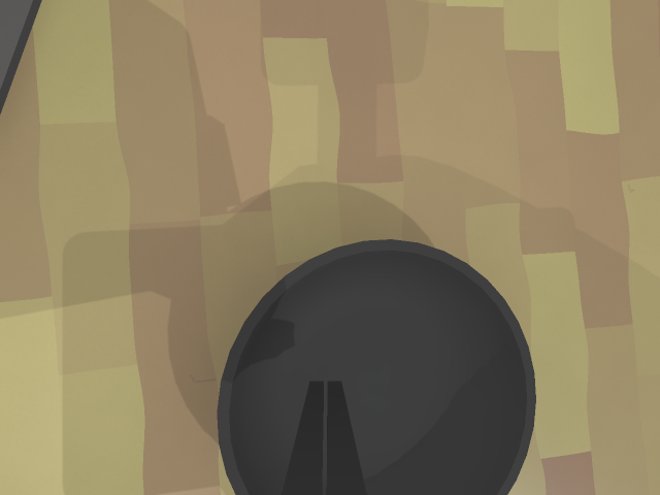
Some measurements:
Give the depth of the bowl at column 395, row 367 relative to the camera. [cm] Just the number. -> 14.9
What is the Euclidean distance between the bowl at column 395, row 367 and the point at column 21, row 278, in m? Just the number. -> 0.112
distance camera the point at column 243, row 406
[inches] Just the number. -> 5.1
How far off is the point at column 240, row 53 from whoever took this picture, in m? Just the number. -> 0.146
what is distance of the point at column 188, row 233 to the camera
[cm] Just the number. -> 14.1
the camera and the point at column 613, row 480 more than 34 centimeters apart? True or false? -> false
